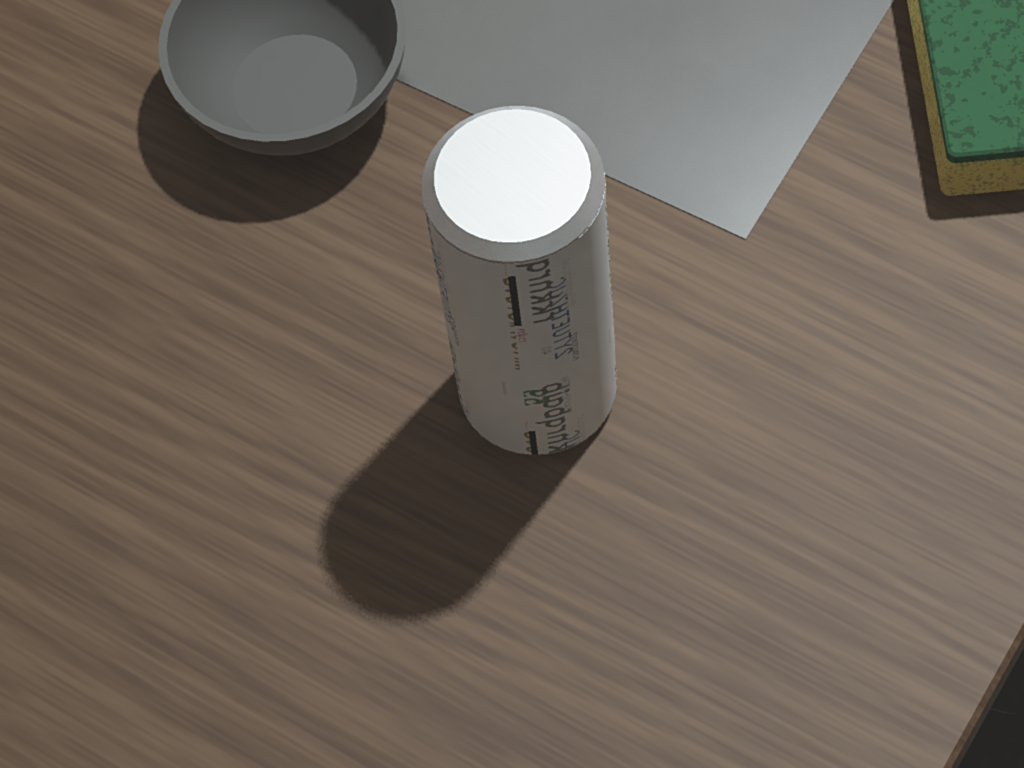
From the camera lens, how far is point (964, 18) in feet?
2.725

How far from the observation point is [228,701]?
0.761 meters

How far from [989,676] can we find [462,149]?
235mm

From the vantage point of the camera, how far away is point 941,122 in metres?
0.815

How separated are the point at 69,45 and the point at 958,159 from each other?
0.327 metres

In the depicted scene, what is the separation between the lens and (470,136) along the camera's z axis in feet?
2.277

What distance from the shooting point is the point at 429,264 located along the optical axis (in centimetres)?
83.1

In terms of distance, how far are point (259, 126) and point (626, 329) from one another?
15.5cm

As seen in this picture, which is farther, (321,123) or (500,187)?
(321,123)

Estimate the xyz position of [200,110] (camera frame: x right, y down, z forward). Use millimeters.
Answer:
(-110, -96, 844)

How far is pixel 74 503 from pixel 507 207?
20.5 centimetres

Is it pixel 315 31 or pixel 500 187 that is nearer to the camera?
pixel 500 187

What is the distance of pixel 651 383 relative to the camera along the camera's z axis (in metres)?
0.804

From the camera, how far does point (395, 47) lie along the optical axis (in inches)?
32.76

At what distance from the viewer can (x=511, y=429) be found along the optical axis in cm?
77.5

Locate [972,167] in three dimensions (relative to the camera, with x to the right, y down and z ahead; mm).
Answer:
(156, -73, 812)

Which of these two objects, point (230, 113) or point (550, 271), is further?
point (230, 113)
